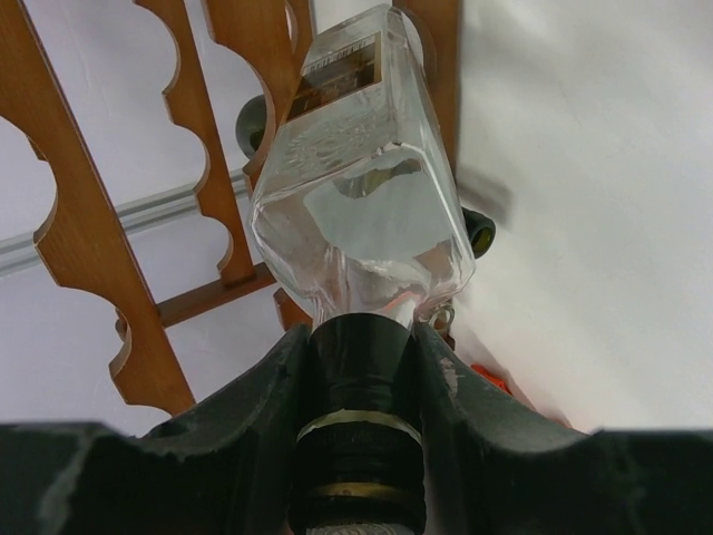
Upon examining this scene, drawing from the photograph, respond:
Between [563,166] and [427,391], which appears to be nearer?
[427,391]

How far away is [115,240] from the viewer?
0.818 ft

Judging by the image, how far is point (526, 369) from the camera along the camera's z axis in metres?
0.369

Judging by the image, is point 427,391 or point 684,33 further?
point 684,33

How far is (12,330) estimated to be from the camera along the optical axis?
1.874 feet

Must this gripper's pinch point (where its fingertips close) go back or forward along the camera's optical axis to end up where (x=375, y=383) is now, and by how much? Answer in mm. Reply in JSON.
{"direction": "back", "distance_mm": 42}

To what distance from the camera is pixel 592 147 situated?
248 millimetres

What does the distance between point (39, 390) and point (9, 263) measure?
173mm

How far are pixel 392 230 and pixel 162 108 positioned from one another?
0.508 meters

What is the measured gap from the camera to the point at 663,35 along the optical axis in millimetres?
198

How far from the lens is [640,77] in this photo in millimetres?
213

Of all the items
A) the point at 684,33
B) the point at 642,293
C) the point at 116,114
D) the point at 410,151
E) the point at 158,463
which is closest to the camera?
the point at 158,463

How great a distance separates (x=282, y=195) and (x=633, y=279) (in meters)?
0.204

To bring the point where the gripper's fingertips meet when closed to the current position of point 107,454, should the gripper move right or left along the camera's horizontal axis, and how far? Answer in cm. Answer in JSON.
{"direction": "left", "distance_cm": 1.9}

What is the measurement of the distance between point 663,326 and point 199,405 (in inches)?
9.89

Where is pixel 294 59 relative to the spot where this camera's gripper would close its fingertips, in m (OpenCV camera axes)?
(-0.034, -0.127, 0.101)

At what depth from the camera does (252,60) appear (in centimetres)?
24.1

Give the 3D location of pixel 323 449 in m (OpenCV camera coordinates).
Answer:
(-0.007, 0.037, 0.097)

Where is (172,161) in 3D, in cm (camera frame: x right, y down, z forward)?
(-24.0, -13.9, 63.3)

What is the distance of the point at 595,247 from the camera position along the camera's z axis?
0.887ft

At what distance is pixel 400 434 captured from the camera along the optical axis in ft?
0.329

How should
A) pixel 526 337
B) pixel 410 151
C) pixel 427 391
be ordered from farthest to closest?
pixel 526 337, pixel 410 151, pixel 427 391

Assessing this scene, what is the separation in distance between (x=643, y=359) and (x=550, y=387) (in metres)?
0.093

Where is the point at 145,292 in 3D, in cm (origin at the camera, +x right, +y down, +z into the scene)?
(-11.8, 1.4, 27.2)

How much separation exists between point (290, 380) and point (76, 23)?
1.623 ft

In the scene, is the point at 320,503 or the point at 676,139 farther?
the point at 676,139

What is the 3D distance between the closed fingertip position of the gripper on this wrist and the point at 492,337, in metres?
0.270
